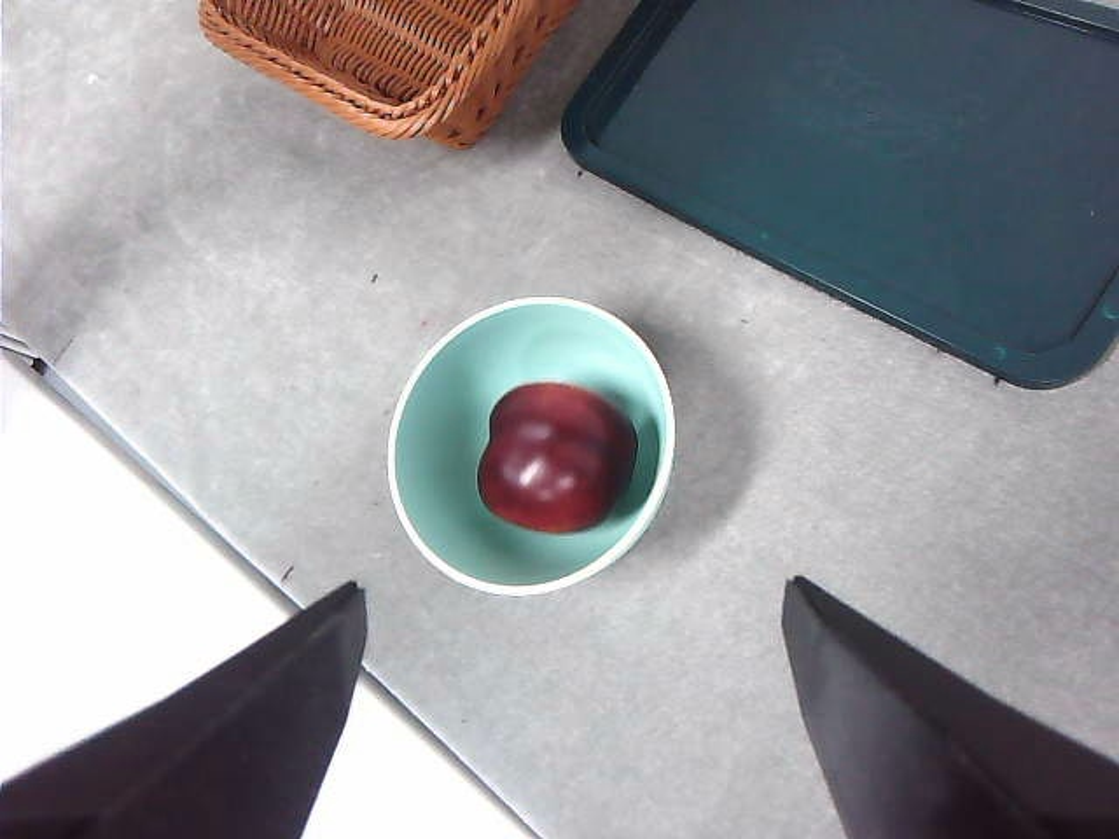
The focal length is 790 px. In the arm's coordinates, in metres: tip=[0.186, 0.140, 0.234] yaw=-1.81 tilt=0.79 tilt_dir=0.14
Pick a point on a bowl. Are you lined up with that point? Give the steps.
Bowl: pixel (434, 437)
Where the gripper would land, going straight down: (755, 670)
Error right in the picture: about -0.129 m
Error up in the picture: about 0.096 m
Picture right, in the arm's axes = (cos(yaw), sin(yaw)) = (cos(-1.81), sin(-1.81)) = (-0.237, -0.972)
Picture up, in the arm's axes = (-sin(yaw), cos(yaw)) = (0.972, -0.237)
Move = error right * picture right + error up * picture up = -0.129 * (-0.237, -0.972) + 0.096 * (0.972, -0.237) = (0.124, 0.103) m
New position = tip + move = (0.186, 0.140) + (0.124, 0.103) = (0.310, 0.243) m
Length of the move = sqrt(0.124^2 + 0.103^2) = 0.161 m
Lined up (within 0.02 m)? 0.161 >= 0.02, so no
